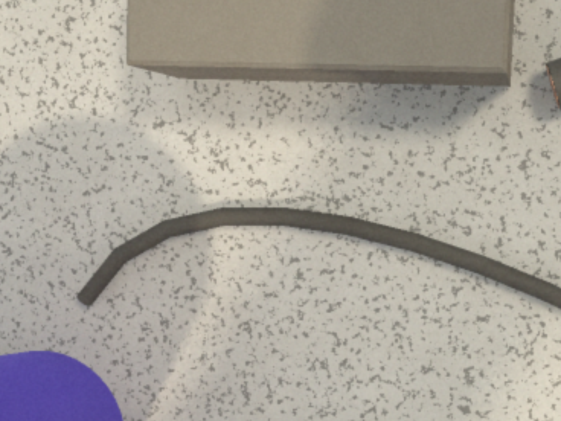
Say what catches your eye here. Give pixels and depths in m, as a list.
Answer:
- block [323, 6]: 0.230 m

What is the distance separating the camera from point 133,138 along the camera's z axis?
0.289 metres

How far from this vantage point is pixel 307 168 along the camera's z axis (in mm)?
274

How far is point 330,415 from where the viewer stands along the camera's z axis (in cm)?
27.6

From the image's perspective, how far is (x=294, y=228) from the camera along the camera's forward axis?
0.905 feet

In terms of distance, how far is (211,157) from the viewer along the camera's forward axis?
0.927 ft

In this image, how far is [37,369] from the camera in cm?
27.3

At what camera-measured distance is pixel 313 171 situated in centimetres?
27.3
